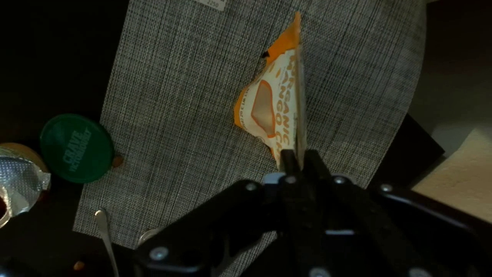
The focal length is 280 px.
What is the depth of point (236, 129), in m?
0.340
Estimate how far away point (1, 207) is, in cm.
32.7
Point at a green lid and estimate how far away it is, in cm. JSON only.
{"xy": [77, 148], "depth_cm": 34.5}
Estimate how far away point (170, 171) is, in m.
0.356
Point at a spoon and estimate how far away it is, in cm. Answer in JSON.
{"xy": [107, 240], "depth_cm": 37.8}
